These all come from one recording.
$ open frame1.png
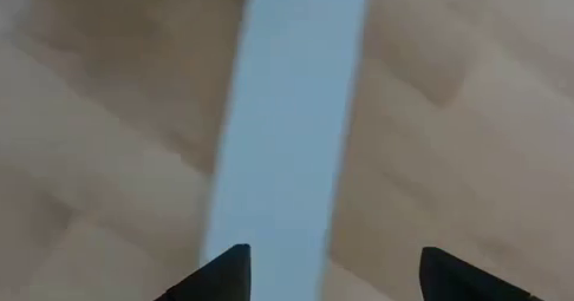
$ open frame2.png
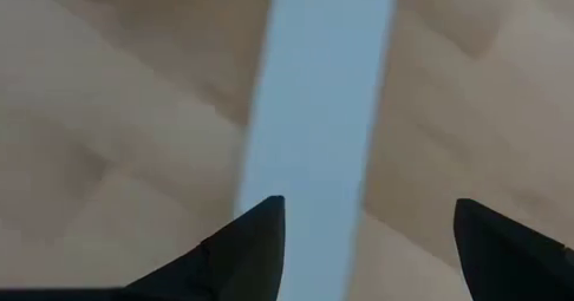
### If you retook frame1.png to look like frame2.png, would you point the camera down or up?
Down

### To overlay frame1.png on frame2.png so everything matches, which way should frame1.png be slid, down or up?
Up

